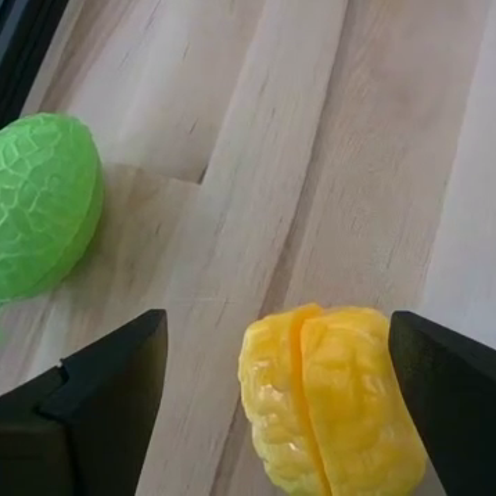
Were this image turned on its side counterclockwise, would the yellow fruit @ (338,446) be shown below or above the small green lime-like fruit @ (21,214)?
above

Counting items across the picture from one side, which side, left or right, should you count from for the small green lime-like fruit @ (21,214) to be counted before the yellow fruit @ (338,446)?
left

